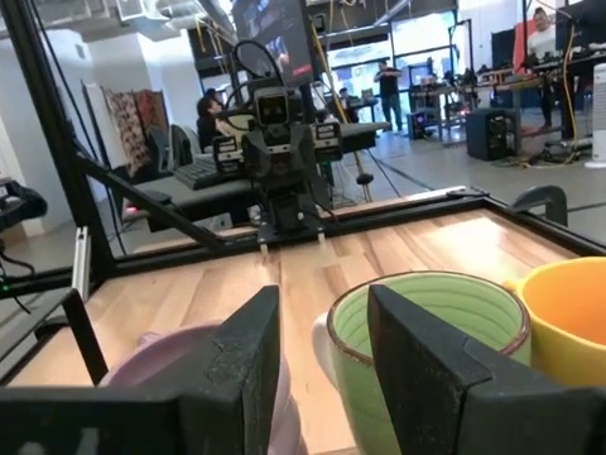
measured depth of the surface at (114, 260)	78 cm
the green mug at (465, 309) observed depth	20 cm
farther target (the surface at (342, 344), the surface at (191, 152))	The surface at (191, 152)
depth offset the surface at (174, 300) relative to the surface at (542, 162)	-384 cm
